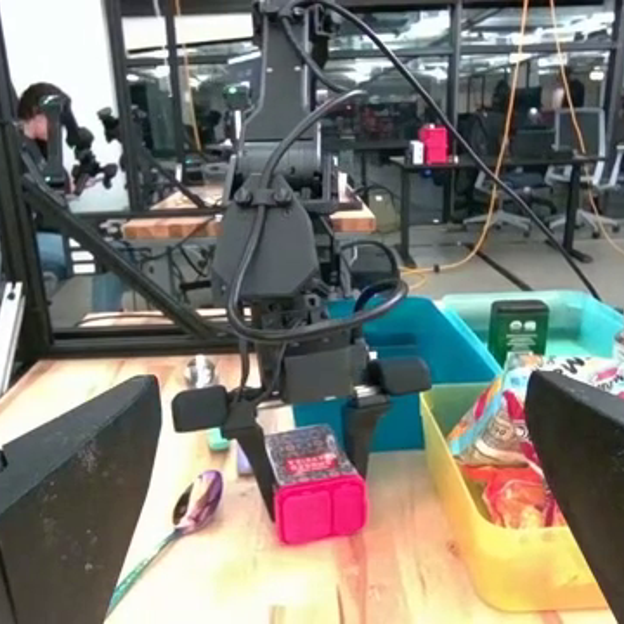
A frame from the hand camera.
How much lateral travel brings the tool tip in line with the yellow bin seen at column 527, row 565?
1. right: 119 mm
2. left: 119 mm
1. right: 119 mm

What forward distance along the tool axis separates the fingertips from the yellow bin seen at column 527, row 565?
1. 155 mm
2. 284 mm
1. 155 mm

